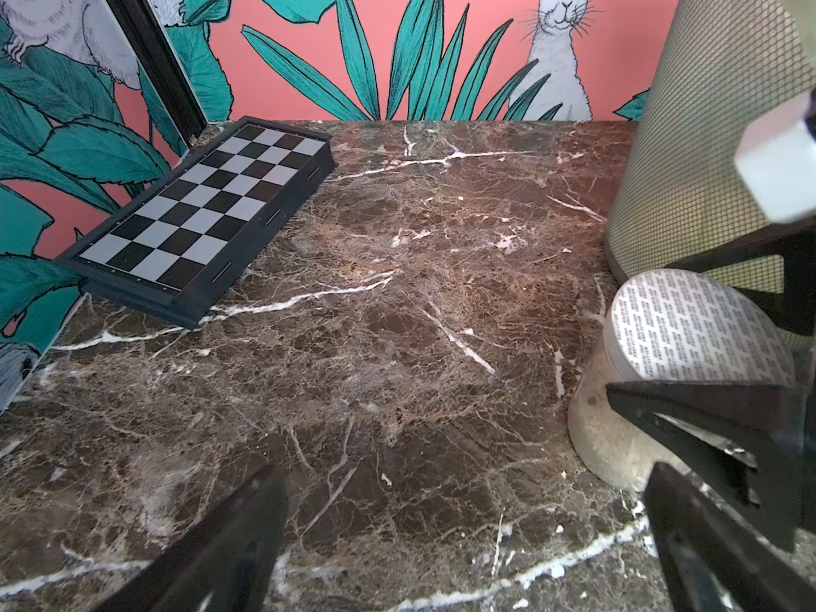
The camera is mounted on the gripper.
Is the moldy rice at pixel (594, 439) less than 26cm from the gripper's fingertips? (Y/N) Y
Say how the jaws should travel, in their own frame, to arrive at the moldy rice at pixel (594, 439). right 8.4cm / down 10.4cm / forward 10.0cm
